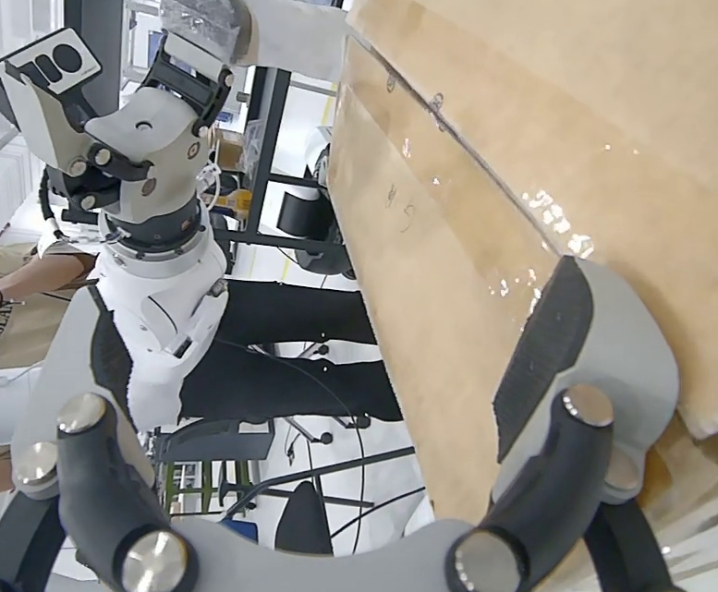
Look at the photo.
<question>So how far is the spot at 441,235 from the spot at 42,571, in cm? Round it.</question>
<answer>The spot at 42,571 lies at a distance from the spot at 441,235 of about 15 cm.</answer>
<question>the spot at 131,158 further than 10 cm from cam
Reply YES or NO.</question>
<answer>YES.</answer>
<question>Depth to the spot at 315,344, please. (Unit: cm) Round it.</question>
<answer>The spot at 315,344 has a depth from the camera of 109 cm.</answer>
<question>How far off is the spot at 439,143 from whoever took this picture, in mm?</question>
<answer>Relative to the camera, the spot at 439,143 sits at a depth of 177 mm.</answer>
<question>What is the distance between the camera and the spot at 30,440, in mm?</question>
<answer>The camera is separated from the spot at 30,440 by 78 mm.</answer>
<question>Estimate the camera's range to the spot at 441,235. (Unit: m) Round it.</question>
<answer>In camera coordinates, the spot at 441,235 has a depth of 0.18 m.</answer>
